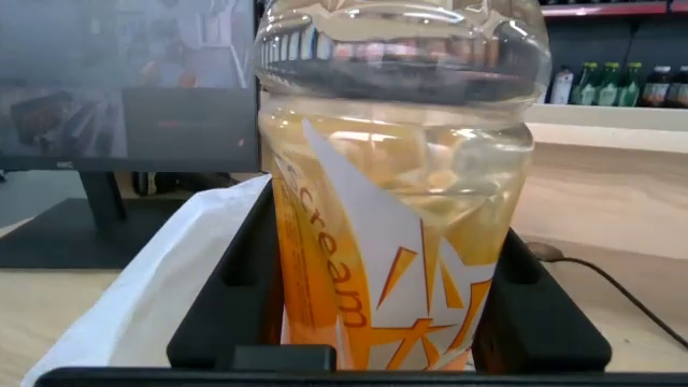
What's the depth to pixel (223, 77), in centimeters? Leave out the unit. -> 41.8
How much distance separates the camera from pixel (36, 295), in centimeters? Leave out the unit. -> 40.1
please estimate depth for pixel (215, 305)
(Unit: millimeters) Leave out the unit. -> 73
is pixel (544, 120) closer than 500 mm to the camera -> yes
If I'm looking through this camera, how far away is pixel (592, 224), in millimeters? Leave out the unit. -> 454
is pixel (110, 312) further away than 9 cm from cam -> yes
